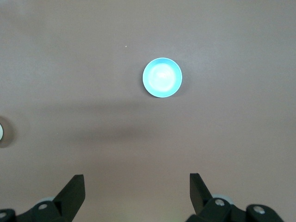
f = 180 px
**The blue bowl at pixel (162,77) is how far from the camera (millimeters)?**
577

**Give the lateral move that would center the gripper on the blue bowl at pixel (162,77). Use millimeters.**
58 to the right

